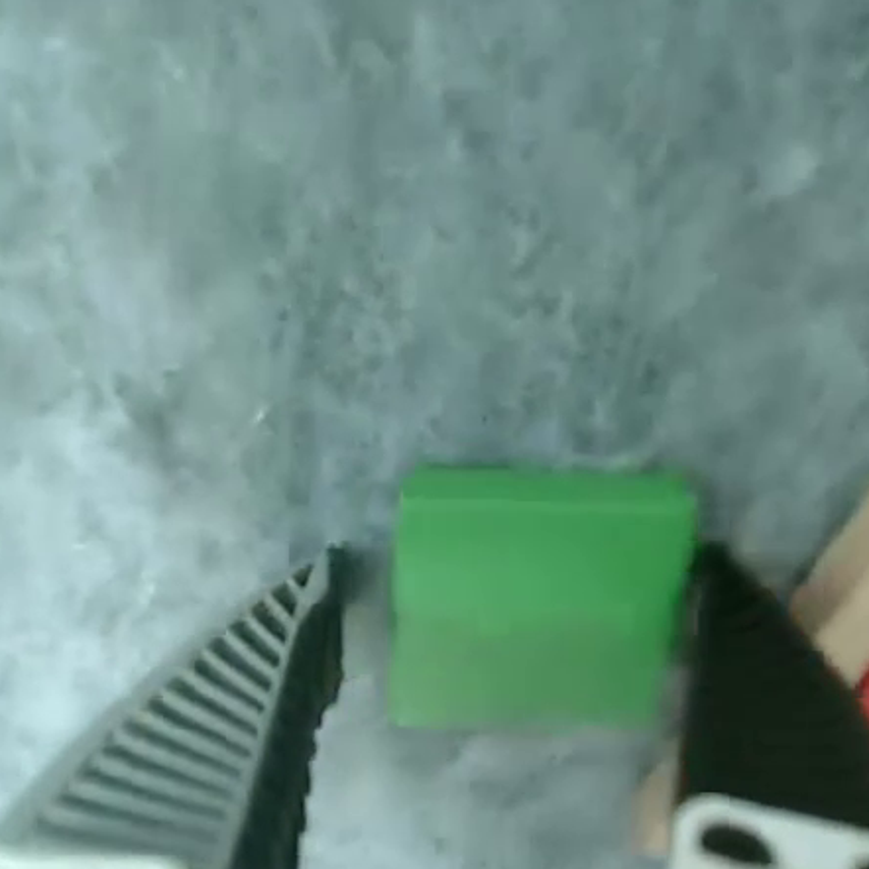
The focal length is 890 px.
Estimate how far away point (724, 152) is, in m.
0.092
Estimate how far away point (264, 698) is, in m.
0.093
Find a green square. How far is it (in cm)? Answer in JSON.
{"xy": [539, 582], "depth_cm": 10.5}
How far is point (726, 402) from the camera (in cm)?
10.5
